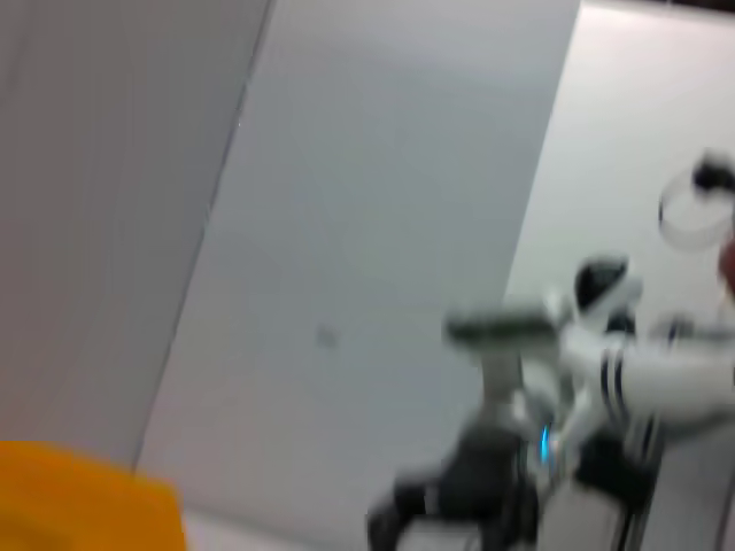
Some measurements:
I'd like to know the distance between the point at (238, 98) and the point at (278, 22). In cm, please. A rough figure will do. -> Approx. 12 centimeters.
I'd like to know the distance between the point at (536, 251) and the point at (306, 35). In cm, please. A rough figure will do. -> Approx. 177 centimeters.
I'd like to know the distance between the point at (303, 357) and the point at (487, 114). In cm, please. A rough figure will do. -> Approx. 39 centimeters.
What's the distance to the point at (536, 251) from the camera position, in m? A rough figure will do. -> Approx. 2.53 meters.
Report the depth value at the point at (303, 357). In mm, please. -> Approx. 894 millimeters.
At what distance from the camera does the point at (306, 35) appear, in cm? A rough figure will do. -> Approx. 93 centimeters.
